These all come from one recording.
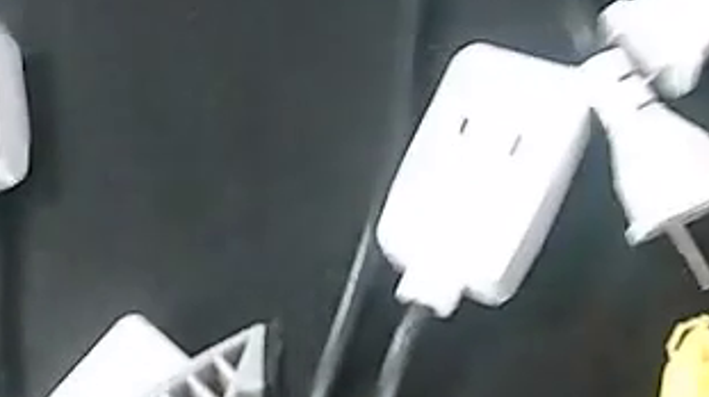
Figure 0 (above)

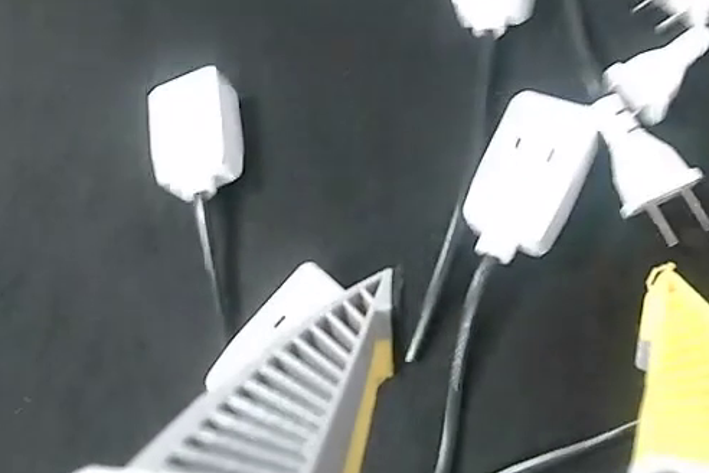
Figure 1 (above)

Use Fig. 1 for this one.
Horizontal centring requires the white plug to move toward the left.
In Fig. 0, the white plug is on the right.
